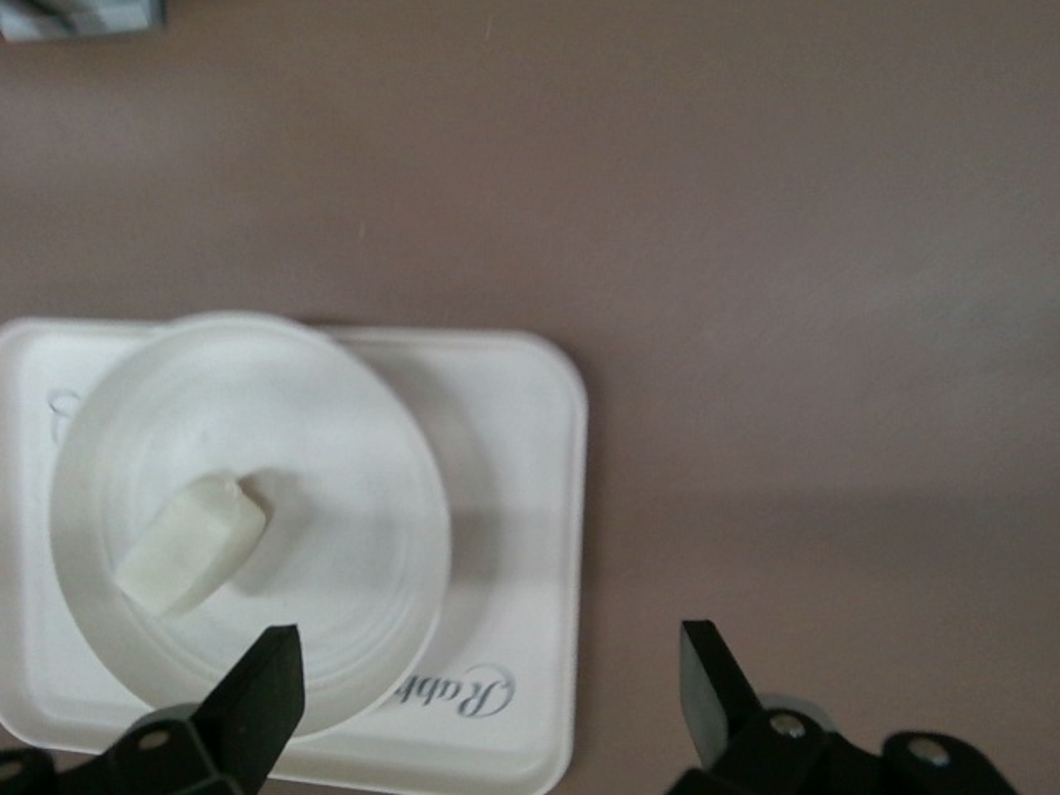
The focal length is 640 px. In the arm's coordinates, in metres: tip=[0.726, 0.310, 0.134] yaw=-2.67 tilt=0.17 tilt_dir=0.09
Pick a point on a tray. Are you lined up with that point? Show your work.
Tray: at (522, 496)
Going straight down, the gripper lands at: (553, 514)
Error right in the picture ≈ -0.014 m
Error up in the picture ≈ 0.008 m
Picture right, in the arm's axes = (cos(yaw), sin(yaw)) = (cos(-2.67), sin(-2.67)) = (-0.891, -0.454)
Picture up, in the arm's axes = (-sin(yaw), cos(yaw)) = (0.454, -0.891)
Move = error right × picture right + error up × picture up = -0.014 × (-0.891, -0.454) + 0.008 × (0.454, -0.891) = (0.016, -0.001) m
Goal = tip + move = (0.726, 0.310) + (0.016, -0.001) = (0.742, 0.309) m
Distance to move = √(0.016² + (-0.001)²) = 0.016 m
Lined up (within 0.02 m)? 0.016 < 0.02, so yes
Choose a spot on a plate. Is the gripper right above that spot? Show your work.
Plate: at (332, 414)
Going straight down, the gripper lands at: (553, 514)
Error right in the picture ≈ -0.106 m
Error up in the picture ≈ 0.046 m
Picture right, in the arm's axes = (cos(yaw), sin(yaw)) = (cos(-2.67), sin(-2.67)) = (-0.891, -0.454)
Picture up, in the arm's axes = (-sin(yaw), cos(yaw)) = (0.454, -0.891)
Move = error right × picture right + error up × picture up = -0.106 × (-0.891, -0.454) + 0.046 × (0.454, -0.891) = (0.115, 0.007) m
Goal = tip + move = (0.726, 0.310) + (0.115, 0.007) = (0.841, 0.317) m
Distance to move = √(0.115² + 0.007²) = 0.115 m
Lined up (within 0.02 m)? 0.115 ≥ 0.02, so no
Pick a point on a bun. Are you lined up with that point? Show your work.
Bun: at (191, 544)
Going straight down, the gripper lands at: (553, 514)
Error right in the picture ≈ -0.153 m
Error up in the picture ≈ -0.006 m
Picture right, in the arm's axes = (cos(yaw), sin(yaw)) = (cos(-2.67), sin(-2.67)) = (-0.891, -0.454)
Picture up, in the arm's axes = (-sin(yaw), cos(yaw)) = (0.454, -0.891)
Move = error right × picture right + error up × picture up = -0.153 × (-0.891, -0.454) + (-0.006) × (0.454, -0.891) = (0.134, 0.075) m
Goal = tip + move = (0.726, 0.310) + (0.134, 0.075) = (0.860, 0.385) m
Distance to move = √(0.134² + 0.075²) = 0.154 m
Lined up (within 0.02 m)? 0.154 ≥ 0.02, so no
